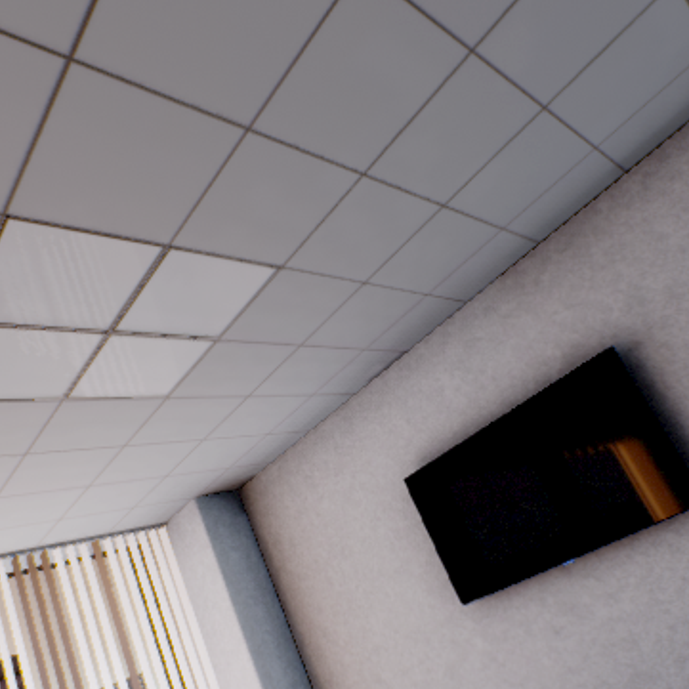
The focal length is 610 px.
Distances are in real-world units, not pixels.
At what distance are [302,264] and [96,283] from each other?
79 centimetres

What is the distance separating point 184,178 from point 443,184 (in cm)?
103

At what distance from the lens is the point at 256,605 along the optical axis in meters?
4.31

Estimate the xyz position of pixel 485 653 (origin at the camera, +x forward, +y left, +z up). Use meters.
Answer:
(3.28, -0.81, -1.78)

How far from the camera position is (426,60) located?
1902 mm

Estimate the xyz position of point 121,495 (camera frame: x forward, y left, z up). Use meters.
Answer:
(3.89, 1.44, -0.99)

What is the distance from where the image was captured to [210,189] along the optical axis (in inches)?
78.0

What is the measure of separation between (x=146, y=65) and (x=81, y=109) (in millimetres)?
192

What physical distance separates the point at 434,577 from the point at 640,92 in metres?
2.67

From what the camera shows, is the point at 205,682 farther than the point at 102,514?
Yes

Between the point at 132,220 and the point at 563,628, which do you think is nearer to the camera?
the point at 132,220

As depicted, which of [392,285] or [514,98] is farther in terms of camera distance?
[392,285]

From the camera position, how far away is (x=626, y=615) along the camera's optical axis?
110 inches

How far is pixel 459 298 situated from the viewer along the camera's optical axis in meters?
3.41

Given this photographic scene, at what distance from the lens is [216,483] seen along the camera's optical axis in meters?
4.48

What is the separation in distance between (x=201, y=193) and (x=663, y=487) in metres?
2.29

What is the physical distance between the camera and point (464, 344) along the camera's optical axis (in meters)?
3.51

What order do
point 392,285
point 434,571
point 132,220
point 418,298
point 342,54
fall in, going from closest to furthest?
point 342,54 < point 132,220 < point 392,285 < point 418,298 < point 434,571

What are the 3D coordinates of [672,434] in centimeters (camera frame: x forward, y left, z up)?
(273, -151, -42)

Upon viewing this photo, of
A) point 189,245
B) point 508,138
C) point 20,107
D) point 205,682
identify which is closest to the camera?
point 20,107

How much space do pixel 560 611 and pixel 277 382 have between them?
194 centimetres

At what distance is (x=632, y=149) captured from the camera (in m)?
2.81

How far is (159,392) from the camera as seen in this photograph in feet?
9.63
